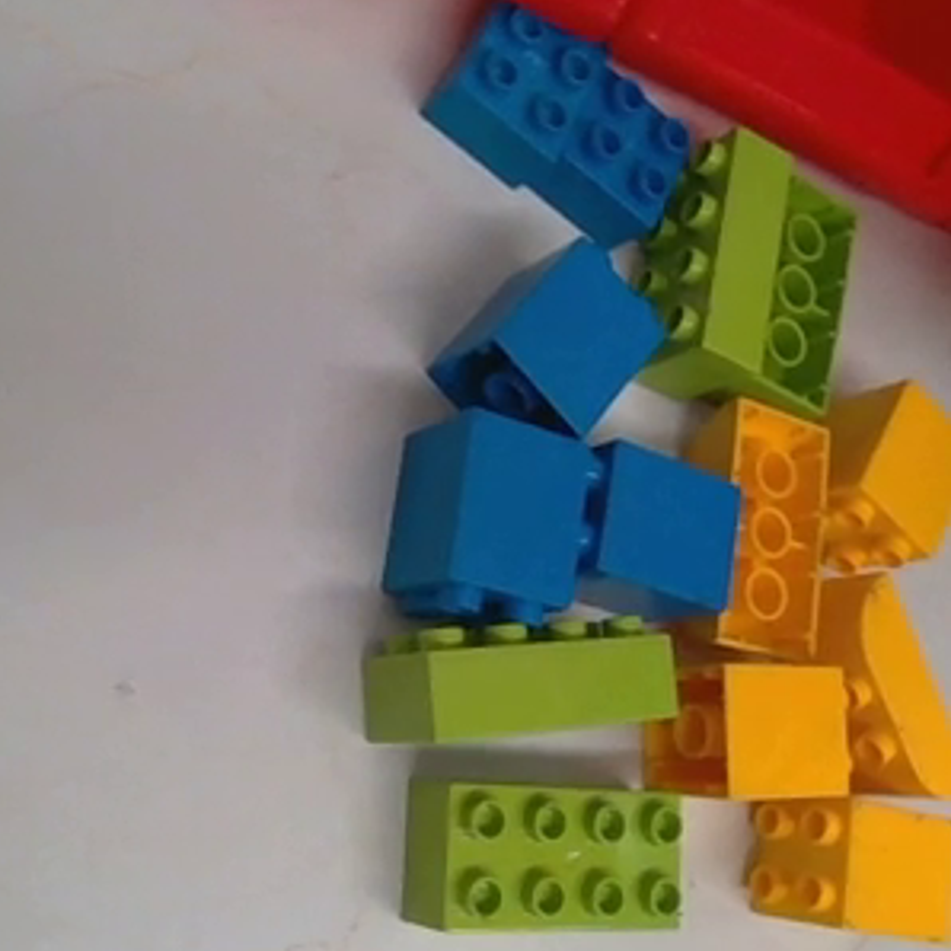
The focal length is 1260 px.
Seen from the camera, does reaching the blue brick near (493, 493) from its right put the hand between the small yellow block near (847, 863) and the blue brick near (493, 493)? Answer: Yes.
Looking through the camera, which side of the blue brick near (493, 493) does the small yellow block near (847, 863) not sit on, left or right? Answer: Left.
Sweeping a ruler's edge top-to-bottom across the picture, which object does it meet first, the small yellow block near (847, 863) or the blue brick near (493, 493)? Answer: The blue brick.
